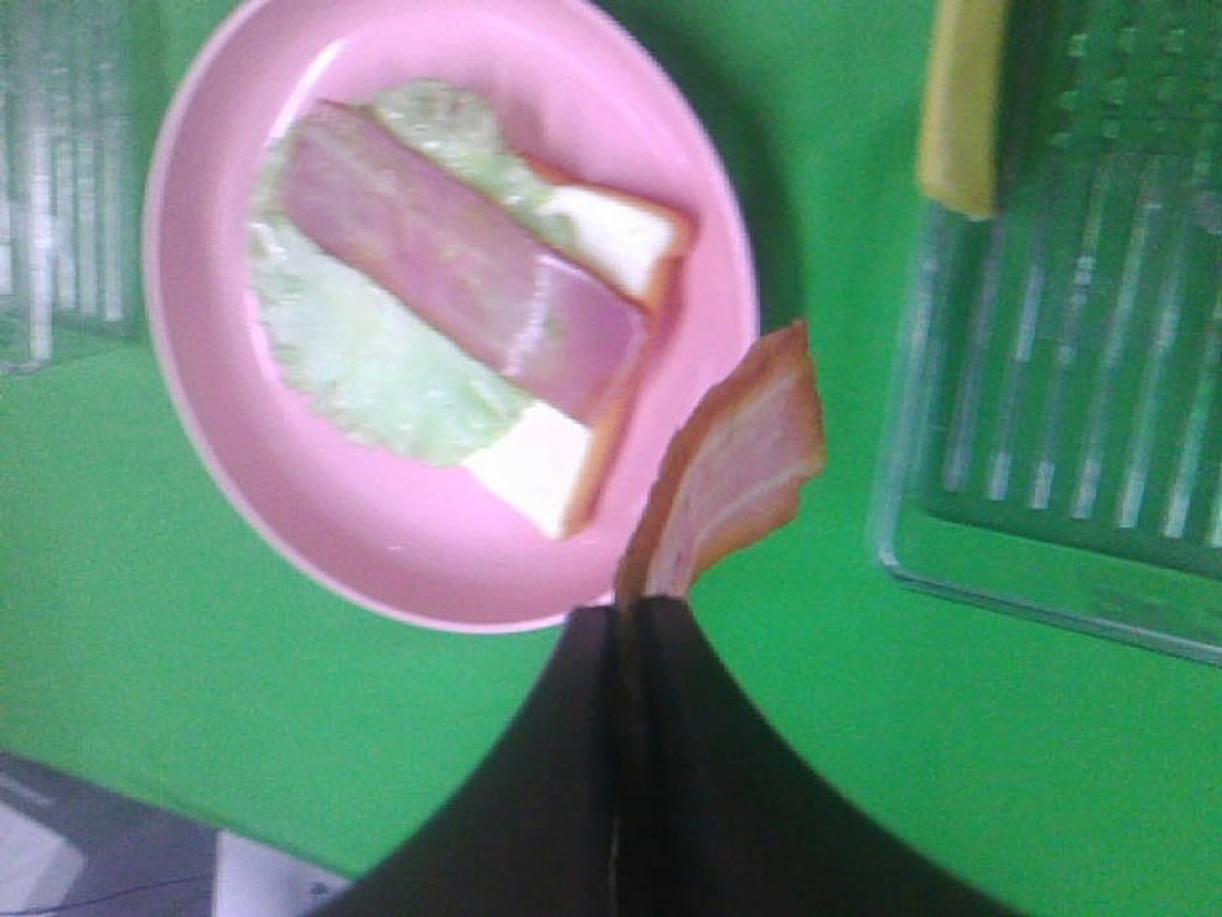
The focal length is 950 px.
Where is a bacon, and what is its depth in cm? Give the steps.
Position in the image: (388, 211)
Edges: (295, 143), (626, 382)
Size in the image = sqrt((626 - 295)^2 + (382 - 143)^2) = 408 px
Physical size ≈ 12.8 cm
Distance = focal length * physical size / size in the image = 950 * 12.8 / 408 = 29.8 cm
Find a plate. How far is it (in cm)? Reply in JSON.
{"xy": [405, 535], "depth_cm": 33.2}
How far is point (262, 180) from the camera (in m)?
0.308
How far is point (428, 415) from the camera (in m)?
0.298
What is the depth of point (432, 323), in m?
0.290
